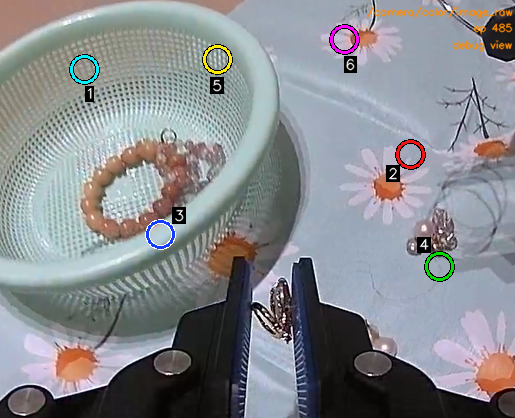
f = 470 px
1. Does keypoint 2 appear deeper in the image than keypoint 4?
Yep
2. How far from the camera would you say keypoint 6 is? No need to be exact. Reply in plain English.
That's 349 millimeters.
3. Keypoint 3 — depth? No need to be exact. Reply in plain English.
186 millimeters.
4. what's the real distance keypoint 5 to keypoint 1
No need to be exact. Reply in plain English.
Roughly 106 millimeters in a straight line.
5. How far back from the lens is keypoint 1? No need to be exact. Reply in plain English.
I'd say 317 millimeters.
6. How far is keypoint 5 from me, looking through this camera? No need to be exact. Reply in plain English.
Its depth is about 286 millimeters.
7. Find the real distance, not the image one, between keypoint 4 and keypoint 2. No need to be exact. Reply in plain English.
roughly 81 millimeters
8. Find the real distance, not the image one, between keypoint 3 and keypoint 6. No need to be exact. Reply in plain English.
242 millimeters
